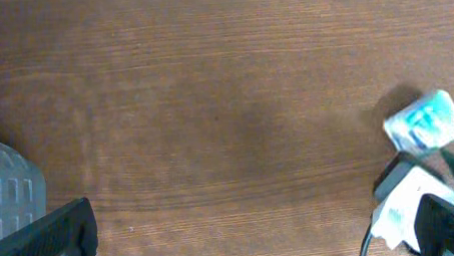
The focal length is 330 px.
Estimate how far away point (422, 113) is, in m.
0.349
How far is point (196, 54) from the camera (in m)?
0.391
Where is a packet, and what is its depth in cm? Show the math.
Position in the image: (425, 121)
Edges: (411, 103), (438, 148)
Size in the image = √((438 − 411)² + (148 − 103)²) = 52 px
True size ≈ 5.4 cm
Distance = focal length × true size ÷ size in the image = 330 × 5.4 ÷ 52 = 34.3 cm
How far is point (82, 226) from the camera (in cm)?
8.8
